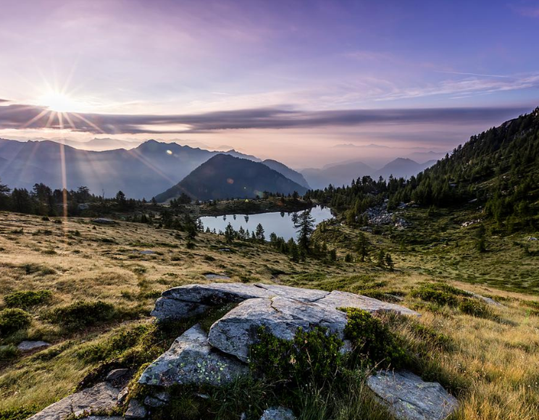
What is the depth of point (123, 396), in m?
4.992
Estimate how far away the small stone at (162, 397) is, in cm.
459.4
